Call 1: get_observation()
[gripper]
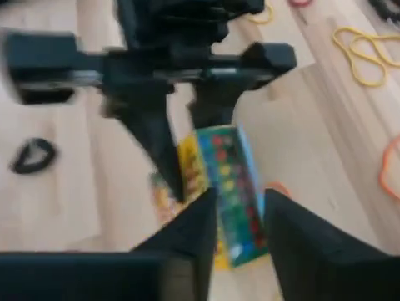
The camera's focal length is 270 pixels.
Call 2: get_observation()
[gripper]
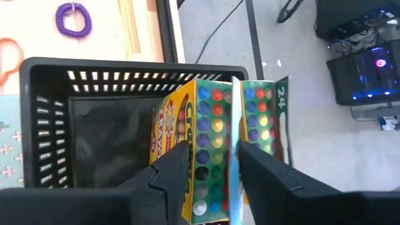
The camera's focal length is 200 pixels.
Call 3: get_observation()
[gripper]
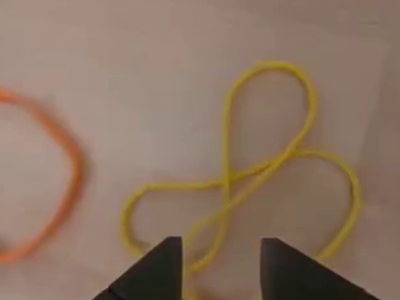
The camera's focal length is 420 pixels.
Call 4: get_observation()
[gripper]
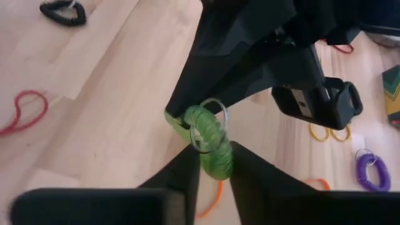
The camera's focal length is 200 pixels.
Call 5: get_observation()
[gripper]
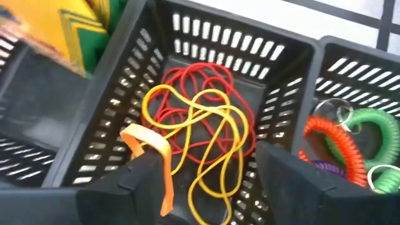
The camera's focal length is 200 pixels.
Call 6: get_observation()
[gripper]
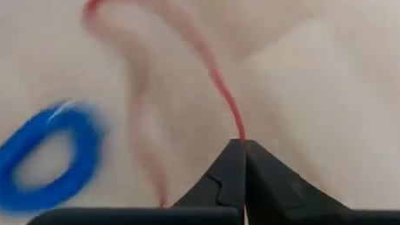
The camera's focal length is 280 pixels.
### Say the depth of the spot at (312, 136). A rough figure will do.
Around 13 centimeters

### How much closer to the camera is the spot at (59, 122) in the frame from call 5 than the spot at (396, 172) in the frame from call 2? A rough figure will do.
216 centimeters

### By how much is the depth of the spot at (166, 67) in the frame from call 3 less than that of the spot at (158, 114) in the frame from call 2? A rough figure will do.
3 centimeters

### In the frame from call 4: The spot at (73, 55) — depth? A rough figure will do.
Around 25 centimeters

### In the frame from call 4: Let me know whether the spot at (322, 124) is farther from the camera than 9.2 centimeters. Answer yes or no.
Yes

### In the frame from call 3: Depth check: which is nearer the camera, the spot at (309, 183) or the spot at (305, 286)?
The spot at (305, 286)

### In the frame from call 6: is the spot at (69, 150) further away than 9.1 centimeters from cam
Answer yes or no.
Yes

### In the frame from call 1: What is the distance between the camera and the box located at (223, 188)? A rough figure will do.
Around 14 centimeters

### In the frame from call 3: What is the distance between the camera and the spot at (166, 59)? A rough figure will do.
Around 13 centimeters

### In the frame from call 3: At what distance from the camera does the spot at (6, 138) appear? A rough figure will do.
Around 14 centimeters

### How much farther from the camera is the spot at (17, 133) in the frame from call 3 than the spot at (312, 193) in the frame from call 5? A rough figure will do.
8 centimeters

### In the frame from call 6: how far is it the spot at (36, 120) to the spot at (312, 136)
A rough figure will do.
Around 13 centimeters

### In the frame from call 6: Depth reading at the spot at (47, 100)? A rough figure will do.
Around 14 centimeters

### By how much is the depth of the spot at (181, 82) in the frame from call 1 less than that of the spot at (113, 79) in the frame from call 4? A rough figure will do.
7 centimeters

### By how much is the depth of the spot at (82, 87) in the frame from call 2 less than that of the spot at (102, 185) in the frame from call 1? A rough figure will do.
15 centimeters

